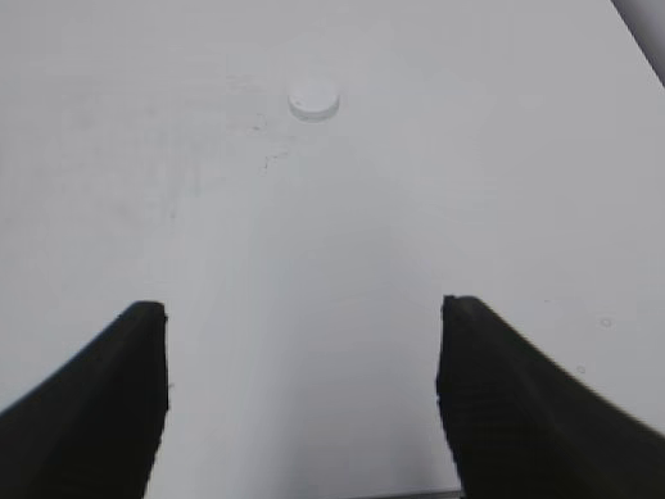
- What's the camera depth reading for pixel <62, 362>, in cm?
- 37.2 centimeters
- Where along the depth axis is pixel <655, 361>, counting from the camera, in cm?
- 38.3 centimeters
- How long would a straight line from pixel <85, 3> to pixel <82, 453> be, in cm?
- 58.2 centimeters
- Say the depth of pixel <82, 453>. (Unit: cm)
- 7.9 centimeters
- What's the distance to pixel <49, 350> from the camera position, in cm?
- 37.6 centimeters
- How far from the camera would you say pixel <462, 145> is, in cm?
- 47.6 centimeters
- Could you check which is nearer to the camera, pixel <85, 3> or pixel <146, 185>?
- pixel <146, 185>
